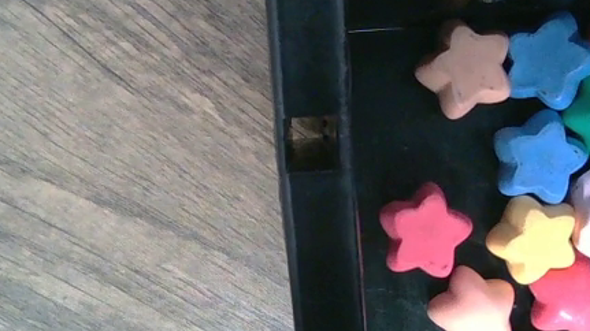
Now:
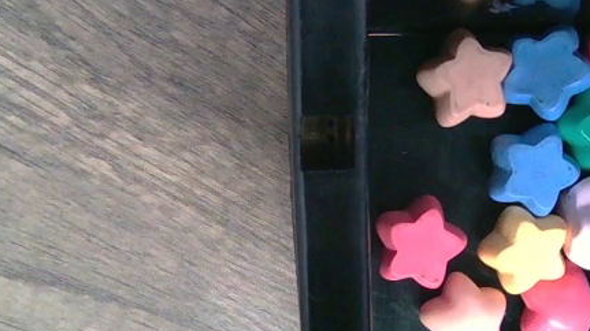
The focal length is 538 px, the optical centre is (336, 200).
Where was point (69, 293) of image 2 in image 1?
[153, 227]
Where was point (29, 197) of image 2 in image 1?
[129, 126]
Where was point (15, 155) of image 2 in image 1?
[122, 82]
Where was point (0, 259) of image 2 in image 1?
[92, 184]
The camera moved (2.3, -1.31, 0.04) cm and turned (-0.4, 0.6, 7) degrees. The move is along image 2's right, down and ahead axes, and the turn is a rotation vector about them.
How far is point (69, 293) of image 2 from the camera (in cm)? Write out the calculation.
Same point in image 1: (153, 227)
Lens distortion: small
With the camera's turn undone = (153, 227) rotated by (0.4, -0.6, -7) degrees = (151, 246)
Disparity in x = 151 − 69 = 82 px
Pixels from centre = 151 − 336 = -185 px
Depth = (focal length × move right − pixels from centre × move ahead) ÷ disparity = (538 × 2.3 − (-185) × 0.04) ÷ 82 = (1237.4 − (-7.4)) ÷ 82 = 1244.8 ÷ 82 = 15.2 cm
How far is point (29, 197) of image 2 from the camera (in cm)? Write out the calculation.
Same point in image 1: (129, 126)
Lens distortion: small
With the camera's turn undone = (129, 126) rotated by (0.4, -0.6, -7) degrees = (115, 148)
Disparity in x = 115 − 29 = 86 px
Pixels from centre = 115 − 336 = -221 px
Depth = (focal length × move right − pixels from centre × move ahead) ÷ disparity = (538 × 2.3 − (-221) × 0.04) ÷ 86 = (1237.4 − (-8.84)) ÷ 86 = 1246.24 ÷ 86 = 14.5 cm
